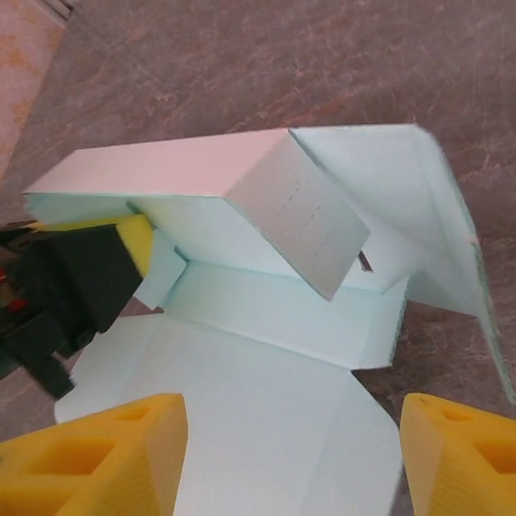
The approach-axis offset between the TCP and the paper box @ 299,237 is 52 mm.
To aim directly at the paper box @ 299,237, the end effector must shift, in its own camera frame, up.
For the fingers to line up with the paper box @ 299,237, the hand should shift 2 mm right.
